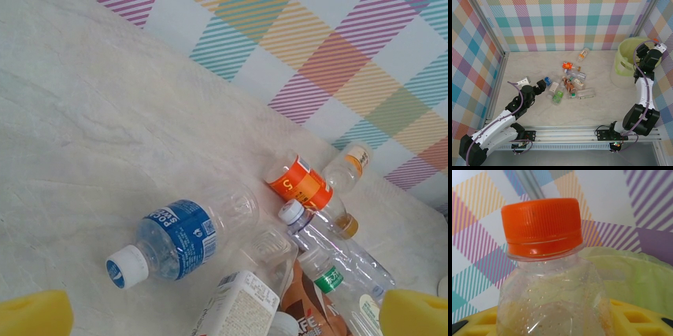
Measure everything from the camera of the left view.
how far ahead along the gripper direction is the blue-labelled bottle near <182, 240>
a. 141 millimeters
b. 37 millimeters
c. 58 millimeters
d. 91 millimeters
a
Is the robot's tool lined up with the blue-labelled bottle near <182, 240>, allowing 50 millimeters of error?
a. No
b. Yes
a
